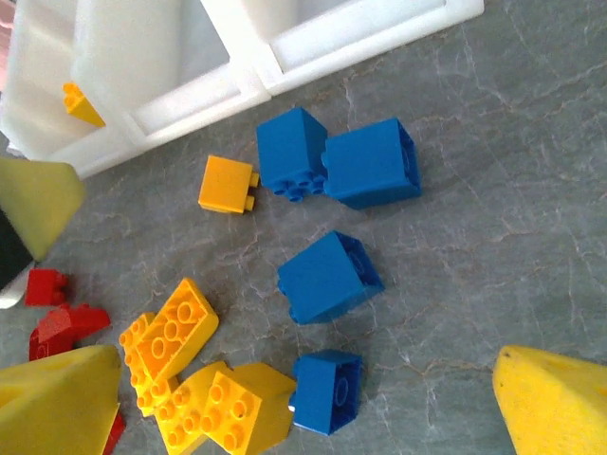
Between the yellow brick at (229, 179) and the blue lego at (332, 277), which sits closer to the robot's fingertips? blue lego
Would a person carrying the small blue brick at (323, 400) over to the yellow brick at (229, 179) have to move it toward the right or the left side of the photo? left
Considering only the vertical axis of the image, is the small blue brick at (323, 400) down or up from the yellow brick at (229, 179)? down
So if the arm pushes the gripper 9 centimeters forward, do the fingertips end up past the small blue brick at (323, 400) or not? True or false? True
